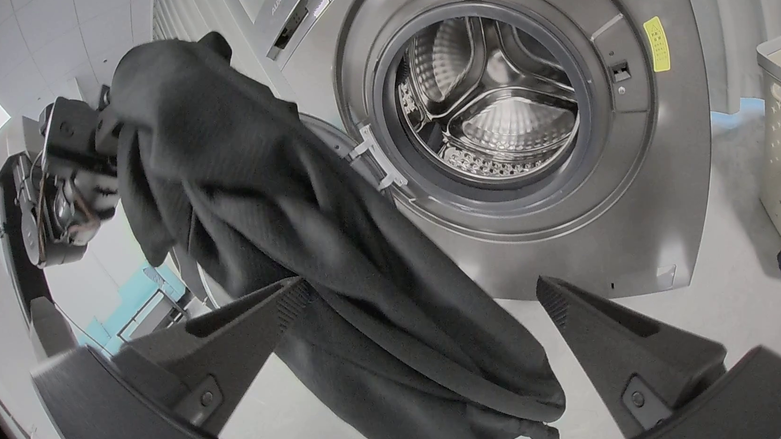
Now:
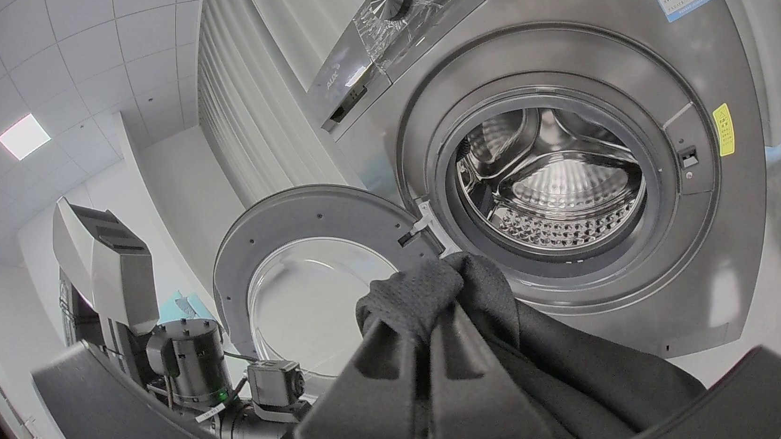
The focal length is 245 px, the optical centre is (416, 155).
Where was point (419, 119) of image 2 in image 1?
[357, 38]
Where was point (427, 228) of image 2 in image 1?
[368, 153]
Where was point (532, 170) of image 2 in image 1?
[480, 107]
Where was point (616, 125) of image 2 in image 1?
[544, 35]
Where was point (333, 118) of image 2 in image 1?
[277, 45]
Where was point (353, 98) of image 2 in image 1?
[295, 21]
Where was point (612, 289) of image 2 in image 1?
[551, 215]
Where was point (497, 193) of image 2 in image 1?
[446, 132]
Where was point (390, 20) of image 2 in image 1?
out of view
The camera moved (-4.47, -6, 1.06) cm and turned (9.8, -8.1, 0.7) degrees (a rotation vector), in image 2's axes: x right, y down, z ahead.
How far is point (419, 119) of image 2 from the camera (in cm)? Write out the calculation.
Match in image 1: (357, 38)
Lens distortion: too large to triangulate
Depth by eye ~ 35.9 cm
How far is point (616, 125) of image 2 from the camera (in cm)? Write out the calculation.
Match in image 1: (544, 35)
Lens distortion: too large to triangulate
Depth by eye ~ 21.2 cm
